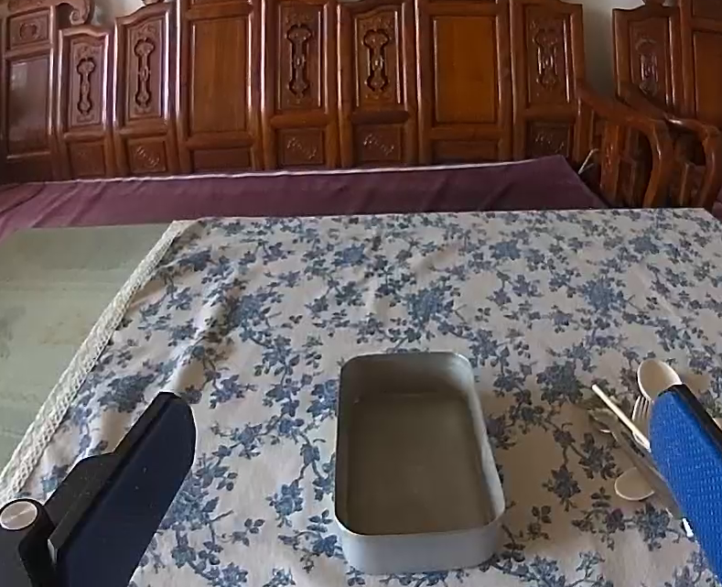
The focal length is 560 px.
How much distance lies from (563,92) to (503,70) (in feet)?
0.613

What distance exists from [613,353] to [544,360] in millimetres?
85

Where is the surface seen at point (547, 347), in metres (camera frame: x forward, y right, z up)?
(0.615, 0.211, -0.064)

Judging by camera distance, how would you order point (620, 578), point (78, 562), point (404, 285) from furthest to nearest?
point (404, 285) > point (620, 578) > point (78, 562)

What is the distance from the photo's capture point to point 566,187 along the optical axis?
1.304 m

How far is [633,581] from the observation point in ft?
1.145

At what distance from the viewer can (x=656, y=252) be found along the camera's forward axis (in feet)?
2.582

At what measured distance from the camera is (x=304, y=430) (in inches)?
20.85

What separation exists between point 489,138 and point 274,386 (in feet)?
3.798

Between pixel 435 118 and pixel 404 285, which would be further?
pixel 435 118

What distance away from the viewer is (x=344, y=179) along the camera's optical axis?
4.788ft

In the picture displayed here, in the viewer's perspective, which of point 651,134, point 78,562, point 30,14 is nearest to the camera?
point 78,562

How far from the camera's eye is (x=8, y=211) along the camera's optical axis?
1410 millimetres

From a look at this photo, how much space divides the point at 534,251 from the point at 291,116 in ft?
3.140

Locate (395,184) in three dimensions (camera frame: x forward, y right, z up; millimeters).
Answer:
(1397, 86, 273)

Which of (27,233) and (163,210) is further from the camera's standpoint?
(163,210)

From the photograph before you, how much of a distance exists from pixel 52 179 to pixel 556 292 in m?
1.628

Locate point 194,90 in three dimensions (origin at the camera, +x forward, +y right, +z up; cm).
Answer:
(153.1, -50.2, 58.3)

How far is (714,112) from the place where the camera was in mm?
1411

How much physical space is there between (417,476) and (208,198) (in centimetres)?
109.0

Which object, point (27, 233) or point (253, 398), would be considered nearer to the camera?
point (253, 398)

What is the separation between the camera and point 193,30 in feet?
4.851

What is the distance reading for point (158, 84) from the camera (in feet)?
5.030
